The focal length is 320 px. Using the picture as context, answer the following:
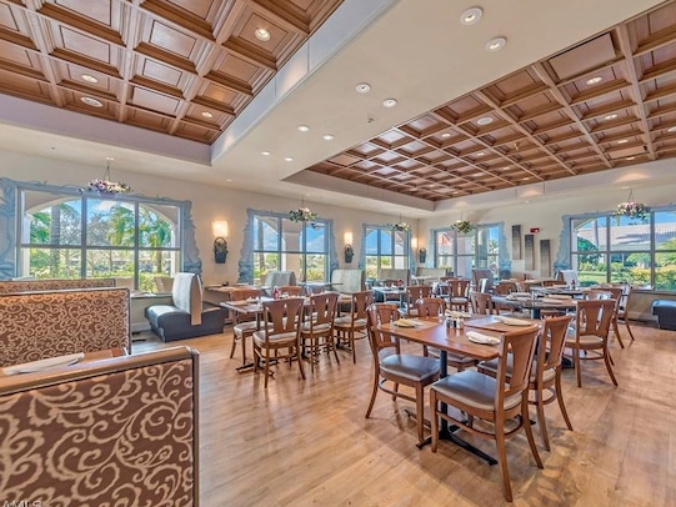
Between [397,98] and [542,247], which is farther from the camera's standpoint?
[542,247]

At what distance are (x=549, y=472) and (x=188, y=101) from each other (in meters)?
5.24

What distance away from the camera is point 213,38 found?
3109 mm

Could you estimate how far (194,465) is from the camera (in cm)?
114

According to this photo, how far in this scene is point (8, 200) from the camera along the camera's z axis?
5.37m

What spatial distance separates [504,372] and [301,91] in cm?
311

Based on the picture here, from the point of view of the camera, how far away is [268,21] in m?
2.94

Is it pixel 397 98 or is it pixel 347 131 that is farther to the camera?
pixel 347 131

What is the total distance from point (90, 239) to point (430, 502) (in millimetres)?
6840

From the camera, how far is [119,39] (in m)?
3.22

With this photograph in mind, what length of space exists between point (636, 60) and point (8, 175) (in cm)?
856

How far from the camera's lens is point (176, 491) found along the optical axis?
109 cm

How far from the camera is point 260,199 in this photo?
26.3ft

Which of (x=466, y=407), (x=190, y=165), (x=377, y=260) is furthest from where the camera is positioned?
(x=377, y=260)

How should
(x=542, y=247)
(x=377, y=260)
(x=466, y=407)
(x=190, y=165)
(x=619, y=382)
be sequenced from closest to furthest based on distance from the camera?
1. (x=466, y=407)
2. (x=619, y=382)
3. (x=190, y=165)
4. (x=542, y=247)
5. (x=377, y=260)

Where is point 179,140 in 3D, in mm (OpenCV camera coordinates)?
(-2617, -1878, 5534)

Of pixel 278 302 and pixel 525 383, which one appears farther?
pixel 278 302

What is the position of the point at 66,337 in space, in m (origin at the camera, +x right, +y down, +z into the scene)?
(-1.94, 0.61, 2.43)

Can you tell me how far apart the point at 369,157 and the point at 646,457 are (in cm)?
560

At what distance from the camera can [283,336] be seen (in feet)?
12.2

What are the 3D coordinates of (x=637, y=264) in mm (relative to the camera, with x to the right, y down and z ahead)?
(7007, 248, 7126)

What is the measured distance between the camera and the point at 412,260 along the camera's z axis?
1145 cm

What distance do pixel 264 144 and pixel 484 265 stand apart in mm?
7879
